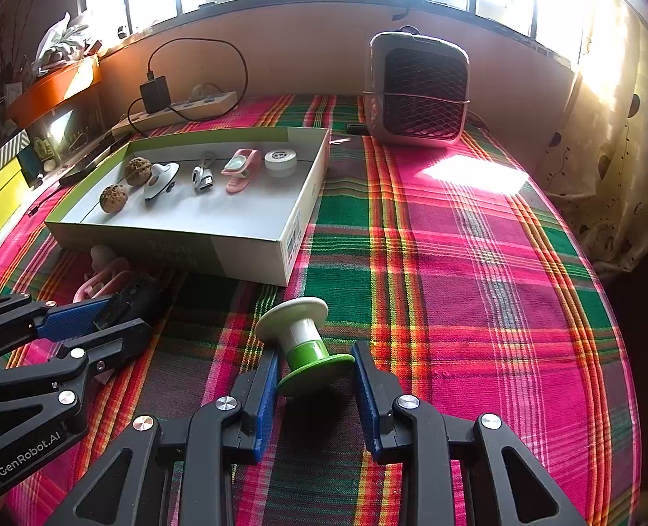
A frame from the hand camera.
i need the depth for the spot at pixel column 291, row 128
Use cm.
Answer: Roughly 22.6 centimeters.
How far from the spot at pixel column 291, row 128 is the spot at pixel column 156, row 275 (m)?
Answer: Roughly 0.166 meters.
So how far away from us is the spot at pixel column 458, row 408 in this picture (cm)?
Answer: Roughly 10.6 centimeters.
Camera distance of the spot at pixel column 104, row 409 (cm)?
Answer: Roughly 9.7 centimeters.
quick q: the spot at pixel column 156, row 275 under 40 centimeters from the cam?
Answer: Yes.
